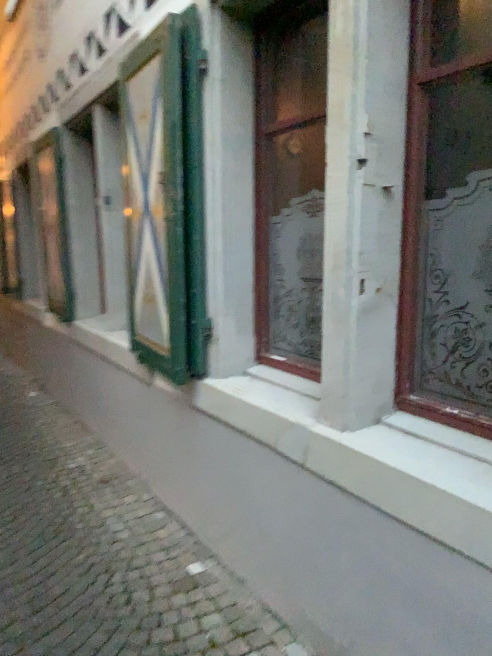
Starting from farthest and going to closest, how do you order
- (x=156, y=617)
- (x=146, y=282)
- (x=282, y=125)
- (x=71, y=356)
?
(x=71, y=356)
(x=146, y=282)
(x=282, y=125)
(x=156, y=617)

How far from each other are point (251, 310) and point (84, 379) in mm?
2077

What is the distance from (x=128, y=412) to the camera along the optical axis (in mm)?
3211

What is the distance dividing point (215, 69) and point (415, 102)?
915 mm

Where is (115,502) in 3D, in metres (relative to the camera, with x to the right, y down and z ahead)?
(-0.71, 1.00, 2.99)

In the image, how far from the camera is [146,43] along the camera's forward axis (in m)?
2.34

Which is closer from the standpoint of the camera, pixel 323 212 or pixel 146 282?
pixel 323 212

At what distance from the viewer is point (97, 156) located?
11.8 ft

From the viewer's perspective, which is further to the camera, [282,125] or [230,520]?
[282,125]

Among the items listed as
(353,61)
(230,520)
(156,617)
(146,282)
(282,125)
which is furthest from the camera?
(146,282)

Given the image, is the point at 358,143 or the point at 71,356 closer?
the point at 358,143

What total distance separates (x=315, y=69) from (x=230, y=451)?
1.64 m

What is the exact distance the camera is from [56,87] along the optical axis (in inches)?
156

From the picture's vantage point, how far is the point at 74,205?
13.9ft

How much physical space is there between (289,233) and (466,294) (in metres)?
0.83

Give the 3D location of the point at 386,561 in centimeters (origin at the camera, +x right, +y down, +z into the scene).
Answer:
(38, 65, 146)

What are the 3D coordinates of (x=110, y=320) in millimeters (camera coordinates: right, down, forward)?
(-966, -3, 3895)

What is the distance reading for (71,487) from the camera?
10.6 ft

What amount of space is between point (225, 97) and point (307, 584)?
1849mm

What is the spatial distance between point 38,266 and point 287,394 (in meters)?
3.30

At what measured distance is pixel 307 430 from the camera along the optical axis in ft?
5.58

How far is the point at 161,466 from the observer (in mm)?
2809

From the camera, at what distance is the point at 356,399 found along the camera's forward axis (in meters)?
1.64
